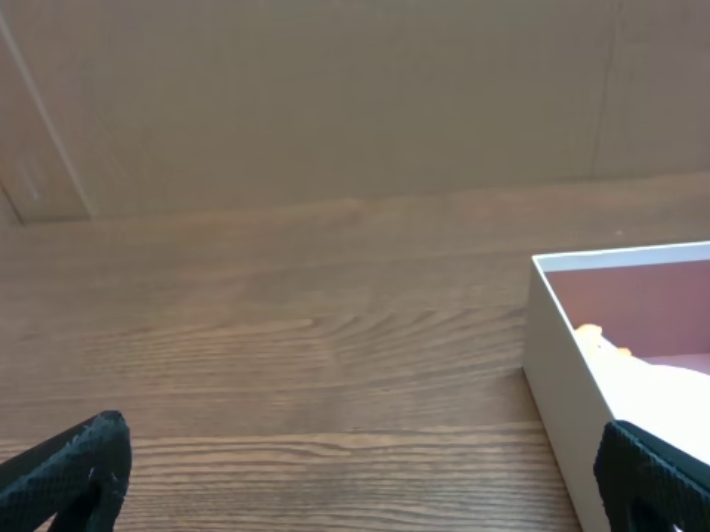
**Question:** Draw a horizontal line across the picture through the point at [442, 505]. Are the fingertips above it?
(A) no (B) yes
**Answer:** B

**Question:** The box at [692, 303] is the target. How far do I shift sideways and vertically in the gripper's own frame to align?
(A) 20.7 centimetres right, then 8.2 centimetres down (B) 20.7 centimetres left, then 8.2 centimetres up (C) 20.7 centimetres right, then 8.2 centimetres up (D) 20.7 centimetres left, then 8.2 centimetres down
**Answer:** A

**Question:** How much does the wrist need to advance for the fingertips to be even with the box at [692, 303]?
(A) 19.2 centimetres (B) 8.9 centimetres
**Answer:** A

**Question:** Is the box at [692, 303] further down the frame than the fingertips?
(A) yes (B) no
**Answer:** B

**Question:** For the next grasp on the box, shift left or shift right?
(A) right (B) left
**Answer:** A

